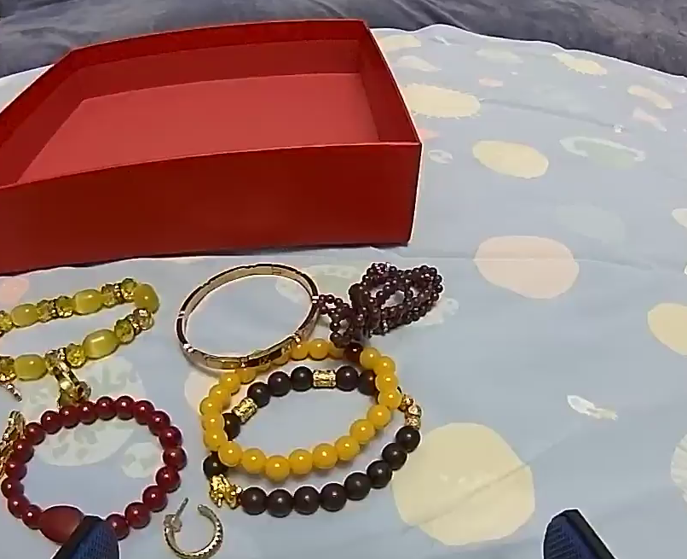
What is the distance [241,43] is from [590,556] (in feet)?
1.351

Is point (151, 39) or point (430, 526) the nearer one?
point (430, 526)

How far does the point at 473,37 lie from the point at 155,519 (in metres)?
0.551

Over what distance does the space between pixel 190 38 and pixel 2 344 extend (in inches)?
11.40

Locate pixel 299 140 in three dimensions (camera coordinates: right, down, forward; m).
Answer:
(-0.026, -0.086, 0.318)

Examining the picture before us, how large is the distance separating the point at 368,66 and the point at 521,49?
248 mm

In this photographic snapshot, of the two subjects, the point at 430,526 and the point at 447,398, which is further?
the point at 447,398

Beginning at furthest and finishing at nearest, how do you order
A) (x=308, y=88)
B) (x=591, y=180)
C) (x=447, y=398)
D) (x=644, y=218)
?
(x=308, y=88), (x=591, y=180), (x=644, y=218), (x=447, y=398)

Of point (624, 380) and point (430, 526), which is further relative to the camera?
point (624, 380)

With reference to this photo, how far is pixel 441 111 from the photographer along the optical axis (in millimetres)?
359

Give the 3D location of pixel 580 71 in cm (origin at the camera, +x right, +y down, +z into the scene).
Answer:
(23.6, -22.1, 47.2)

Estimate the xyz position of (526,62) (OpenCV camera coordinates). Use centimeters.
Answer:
(17.8, -22.0, 47.2)

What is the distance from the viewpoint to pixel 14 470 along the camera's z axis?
5.84 inches

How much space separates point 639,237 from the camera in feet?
0.839

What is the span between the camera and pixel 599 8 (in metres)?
0.964

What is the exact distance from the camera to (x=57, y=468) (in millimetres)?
153

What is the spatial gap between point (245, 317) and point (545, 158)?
0.722 ft

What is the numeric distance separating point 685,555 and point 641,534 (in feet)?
0.063

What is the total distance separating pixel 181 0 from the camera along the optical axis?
0.901 metres

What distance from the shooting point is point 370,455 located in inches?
6.31

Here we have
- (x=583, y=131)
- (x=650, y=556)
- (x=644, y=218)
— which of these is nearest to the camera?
(x=650, y=556)

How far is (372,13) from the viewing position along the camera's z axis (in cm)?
89.5

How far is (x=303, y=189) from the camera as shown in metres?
0.215
